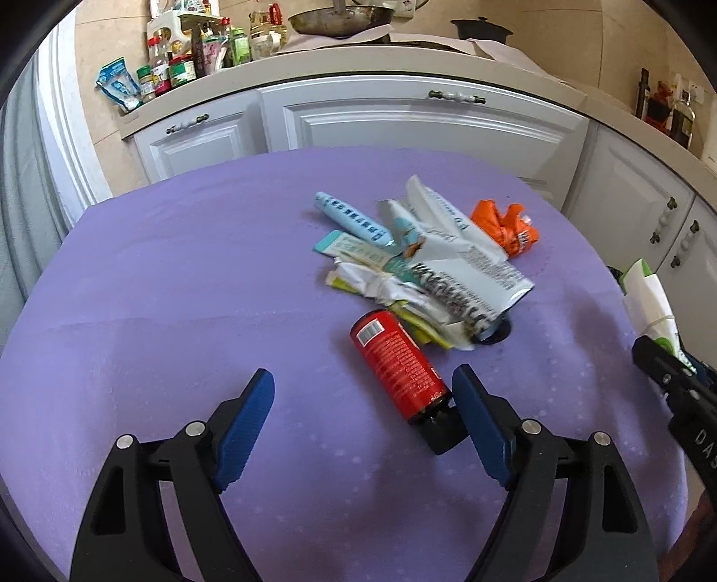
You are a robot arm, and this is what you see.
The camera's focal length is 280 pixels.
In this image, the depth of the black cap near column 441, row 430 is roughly 96mm.
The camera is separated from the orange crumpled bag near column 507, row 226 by 161mm.
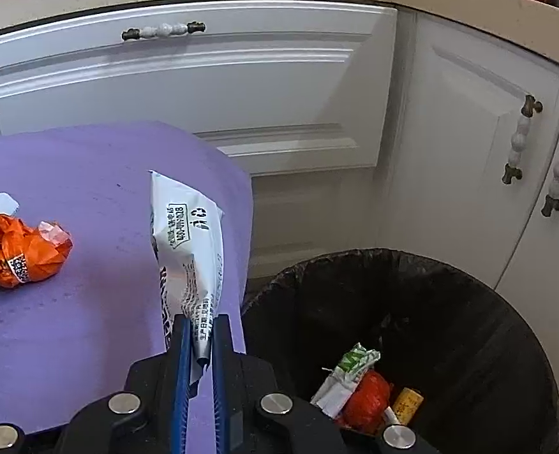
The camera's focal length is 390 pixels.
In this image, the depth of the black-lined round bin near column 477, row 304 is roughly 324mm.
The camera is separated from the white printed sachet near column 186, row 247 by 138mm.
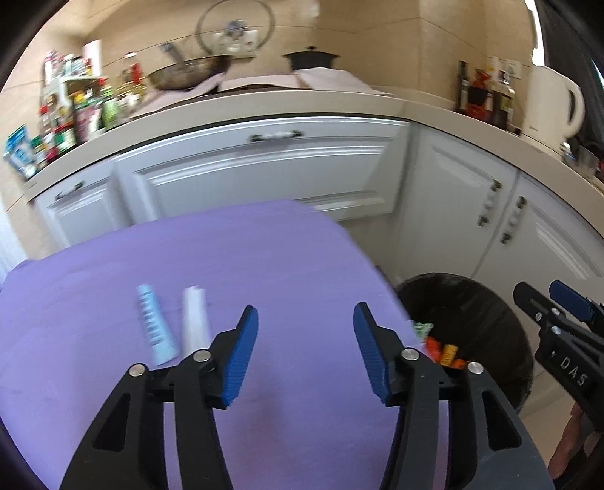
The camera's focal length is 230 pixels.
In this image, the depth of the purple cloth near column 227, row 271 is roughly 238mm.
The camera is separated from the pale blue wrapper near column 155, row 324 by 169mm.
